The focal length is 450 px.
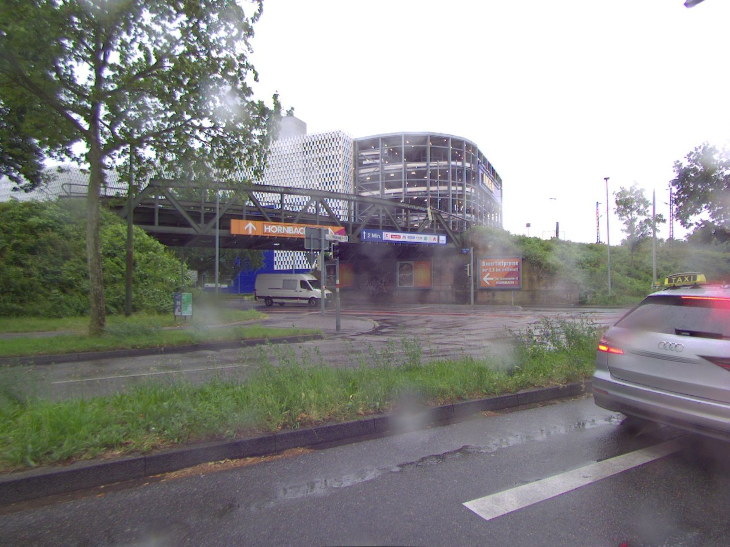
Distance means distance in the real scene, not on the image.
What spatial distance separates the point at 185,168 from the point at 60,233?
13242 mm

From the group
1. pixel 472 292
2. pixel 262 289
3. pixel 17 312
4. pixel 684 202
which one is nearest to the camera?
pixel 17 312

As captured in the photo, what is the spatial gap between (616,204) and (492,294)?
1932 centimetres

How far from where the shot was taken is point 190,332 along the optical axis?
12034mm

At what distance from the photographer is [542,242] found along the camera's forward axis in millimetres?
43585

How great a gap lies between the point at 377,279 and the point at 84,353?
120ft

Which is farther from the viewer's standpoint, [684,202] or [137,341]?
[684,202]

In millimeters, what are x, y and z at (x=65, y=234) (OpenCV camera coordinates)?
(-16183, -2054, 24609)

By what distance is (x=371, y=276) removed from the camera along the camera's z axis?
46097 millimetres

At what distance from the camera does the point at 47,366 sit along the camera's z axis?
9839 mm

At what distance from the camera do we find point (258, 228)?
33.2m

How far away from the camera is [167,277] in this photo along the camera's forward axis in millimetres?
23420

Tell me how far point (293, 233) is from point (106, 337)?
78.4 feet

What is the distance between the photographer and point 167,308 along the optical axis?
21.6m

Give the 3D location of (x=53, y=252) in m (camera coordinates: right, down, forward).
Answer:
(-15.65, -1.03, 22.90)

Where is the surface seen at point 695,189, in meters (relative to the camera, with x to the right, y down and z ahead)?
(39.50, -9.67, 52.98)

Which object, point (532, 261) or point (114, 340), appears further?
point (532, 261)

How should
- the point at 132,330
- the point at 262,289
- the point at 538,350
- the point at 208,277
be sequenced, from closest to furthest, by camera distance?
the point at 538,350, the point at 132,330, the point at 262,289, the point at 208,277

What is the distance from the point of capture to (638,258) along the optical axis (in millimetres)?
49452

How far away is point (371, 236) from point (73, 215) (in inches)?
818

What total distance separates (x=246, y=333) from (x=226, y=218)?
2262 cm

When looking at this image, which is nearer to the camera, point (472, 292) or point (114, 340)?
point (114, 340)

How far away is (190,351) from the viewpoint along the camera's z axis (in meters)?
11.4
